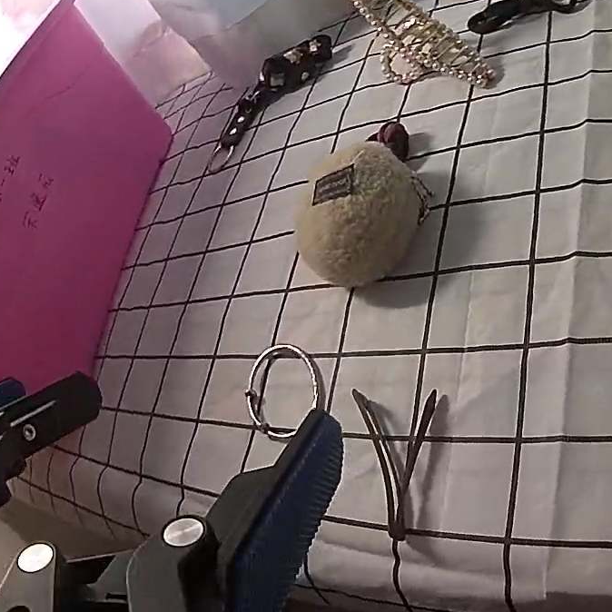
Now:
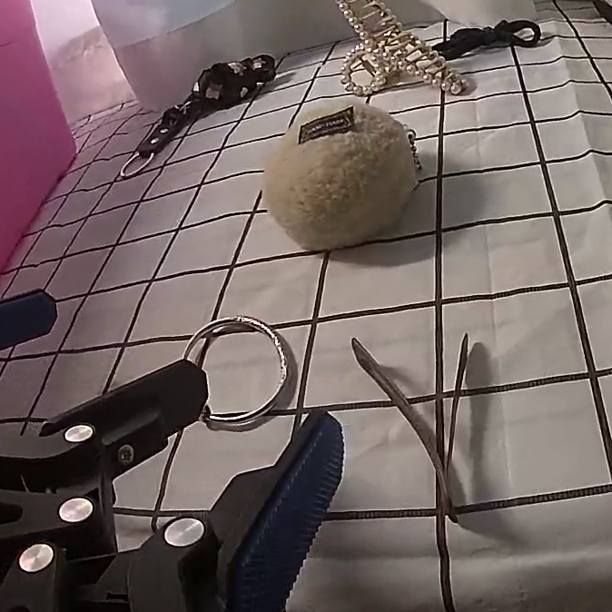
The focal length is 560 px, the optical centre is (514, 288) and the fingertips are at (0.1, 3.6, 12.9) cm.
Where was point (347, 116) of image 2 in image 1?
[348, 175]
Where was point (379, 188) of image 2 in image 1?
[375, 247]
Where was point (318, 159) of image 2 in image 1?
[324, 225]
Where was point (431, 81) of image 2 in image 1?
[458, 75]
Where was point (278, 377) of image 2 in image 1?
[311, 402]
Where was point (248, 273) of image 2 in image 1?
[297, 300]
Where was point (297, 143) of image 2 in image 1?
[311, 204]
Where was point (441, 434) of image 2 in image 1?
[406, 470]
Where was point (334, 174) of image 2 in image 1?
[337, 241]
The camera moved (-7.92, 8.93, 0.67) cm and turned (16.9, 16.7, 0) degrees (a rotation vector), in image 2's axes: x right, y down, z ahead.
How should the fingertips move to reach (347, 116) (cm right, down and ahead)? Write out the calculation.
In image 1: (348, 175)
Lens distortion: large, but it has little effect on this depth
Corrected for the turn = (348, 175) rotated by (-16.9, -16.7, 0) degrees = (151, 339)
Parallax in y = 339 - 116 = 223 px
Pixels from centre = 339 - 288 = 51 px
Depth = (focal length * move down - pixels from centre * move ahead) / parallax = (560 * 8.93 - 51 * 0.67) / 223 = (5000.8 - 34.17) / 223 = 4966.63 / 223 = 22.3 cm
Right of the camera: about -7.1 cm
Down from the camera: about -7.3 cm
From the fingertips = (right, down, depth) - fingertips = (-7.1, -7.3, 22.3) - (0.1, 3.6, 12.9) = (-7.2, -10.9, 9.4) cm
Would closing now pinch that exact spot? no
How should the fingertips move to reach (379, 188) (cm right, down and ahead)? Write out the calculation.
In image 1: (375, 247)
Lens distortion: small
Corrected for the turn = (375, 247) rotated by (-16.9, -16.7, 0) degrees = (175, 421)
Parallax in y = 421 - 188 = 233 px
Pixels from centre = 421 - 288 = 133 px
Depth = (focal length * move down - pixels from centre * move ahead) / parallax = (560 * 8.93 - 133 * 0.67) / 233 = (5000.8 - 89.11) / 233 = 4911.69 / 233 = 21.1 cm
Right of the camera: about -5.3 cm
Down from the camera: about -3.9 cm
From the fingertips = (right, down, depth) - fingertips = (-5.3, -3.9, 21.1) - (0.1, 3.6, 12.9) = (-5.4, -7.5, 8.2) cm
Would closing now pinch that exact spot? no
